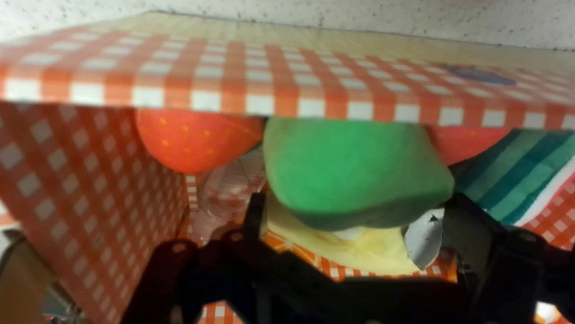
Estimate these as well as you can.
### Distance between the red-checked basket located at (251, 71) and the green plush toy located at (354, 166) please
6 centimetres

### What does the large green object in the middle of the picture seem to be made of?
It seems to be made of soft, plush fabric.

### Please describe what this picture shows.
A dark gripper reaches towards a rounded green object inside a container with a red-and-white checked pattern, with red objects, a yellow item and a green striped item also visible.

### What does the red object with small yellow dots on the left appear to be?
A toy strawberry

### Tell which is farther away: the green plush toy located at (354, 166) or the red-checked basket located at (251, 71).
The green plush toy

